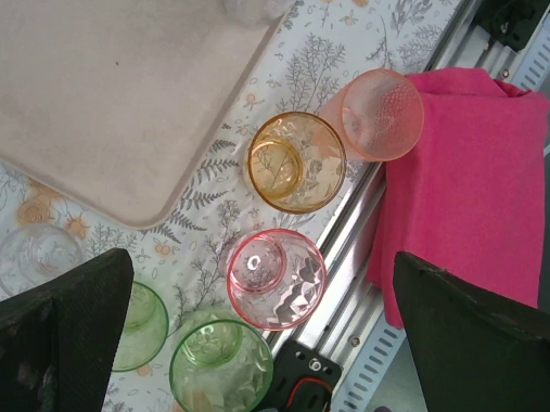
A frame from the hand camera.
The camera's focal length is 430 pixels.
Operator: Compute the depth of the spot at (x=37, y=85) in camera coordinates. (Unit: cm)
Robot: I'd say 37.2 centimeters.
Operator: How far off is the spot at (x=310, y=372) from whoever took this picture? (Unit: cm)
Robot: 44.1 centimeters from the camera.
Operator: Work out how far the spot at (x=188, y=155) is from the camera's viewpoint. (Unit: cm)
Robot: 40.9 centimeters from the camera.
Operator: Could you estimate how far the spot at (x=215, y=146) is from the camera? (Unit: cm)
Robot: Close to 41.9 centimeters.
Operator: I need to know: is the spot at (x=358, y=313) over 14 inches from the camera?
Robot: Yes.
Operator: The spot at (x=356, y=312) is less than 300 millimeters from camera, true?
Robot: No.
